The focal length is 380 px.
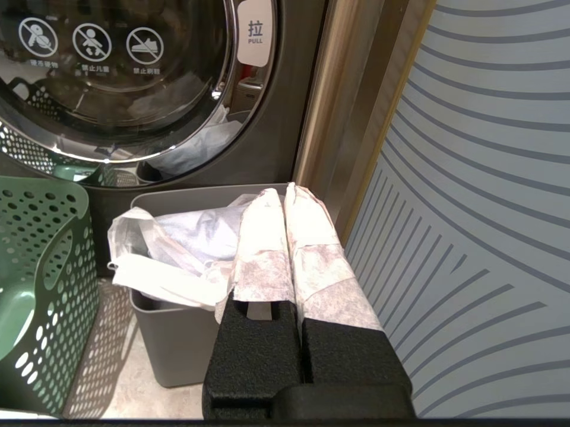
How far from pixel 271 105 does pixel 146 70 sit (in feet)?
0.68

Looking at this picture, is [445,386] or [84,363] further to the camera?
[84,363]

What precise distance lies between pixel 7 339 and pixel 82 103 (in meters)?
0.53

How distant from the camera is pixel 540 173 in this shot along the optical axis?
0.19m

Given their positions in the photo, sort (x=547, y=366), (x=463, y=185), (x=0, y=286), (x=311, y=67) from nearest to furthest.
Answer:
(x=547, y=366), (x=463, y=185), (x=311, y=67), (x=0, y=286)

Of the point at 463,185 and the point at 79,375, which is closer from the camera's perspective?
the point at 463,185

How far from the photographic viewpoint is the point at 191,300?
20.44 inches

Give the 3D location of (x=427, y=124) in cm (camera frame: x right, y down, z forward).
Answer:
(8.8, -5.6, 24.9)

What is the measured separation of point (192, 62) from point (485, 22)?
467mm

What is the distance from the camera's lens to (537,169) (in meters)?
0.19

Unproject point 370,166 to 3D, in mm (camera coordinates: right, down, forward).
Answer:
(71, -41, 336)

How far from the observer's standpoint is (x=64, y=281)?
58.2 centimetres

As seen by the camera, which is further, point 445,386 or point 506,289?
point 445,386

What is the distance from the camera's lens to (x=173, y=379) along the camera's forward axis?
70.0 cm

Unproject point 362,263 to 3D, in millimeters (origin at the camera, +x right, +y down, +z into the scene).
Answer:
(67, 44, 348)

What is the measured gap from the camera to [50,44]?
0.52 meters

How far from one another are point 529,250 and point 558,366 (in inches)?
1.94

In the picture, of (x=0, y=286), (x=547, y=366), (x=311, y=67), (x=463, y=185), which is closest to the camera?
(x=547, y=366)

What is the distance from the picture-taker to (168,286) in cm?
53.1

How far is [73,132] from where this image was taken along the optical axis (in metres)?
0.61

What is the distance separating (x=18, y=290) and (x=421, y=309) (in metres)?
0.89

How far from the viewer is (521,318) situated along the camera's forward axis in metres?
0.18

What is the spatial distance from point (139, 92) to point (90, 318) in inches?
18.31
